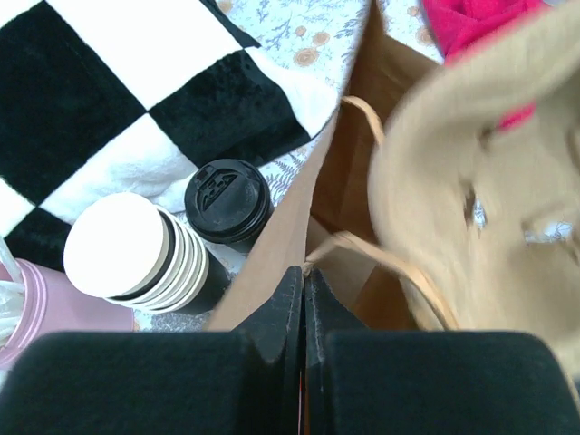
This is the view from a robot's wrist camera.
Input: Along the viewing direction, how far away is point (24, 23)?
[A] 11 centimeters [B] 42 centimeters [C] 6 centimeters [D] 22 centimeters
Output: [B] 42 centimeters
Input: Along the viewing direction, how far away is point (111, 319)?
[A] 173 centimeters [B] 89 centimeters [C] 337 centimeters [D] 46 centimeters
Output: [D] 46 centimeters
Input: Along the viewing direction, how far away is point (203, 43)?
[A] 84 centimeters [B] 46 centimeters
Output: [B] 46 centimeters
